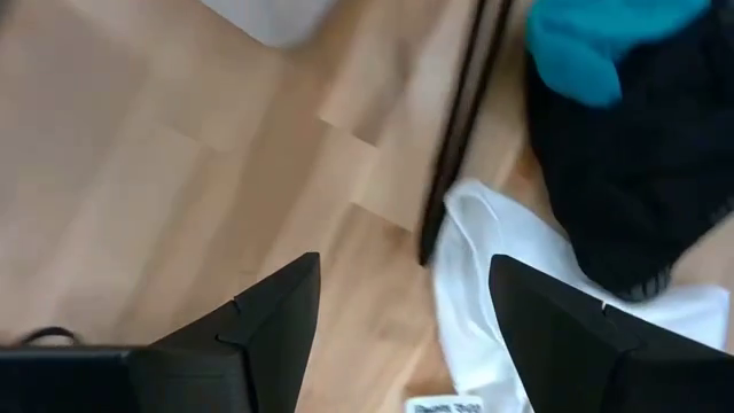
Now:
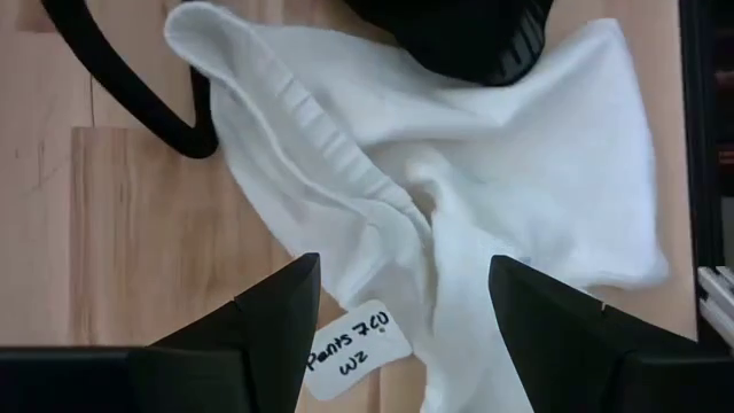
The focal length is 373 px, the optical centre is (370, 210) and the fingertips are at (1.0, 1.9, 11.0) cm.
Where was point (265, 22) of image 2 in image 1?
[490, 187]
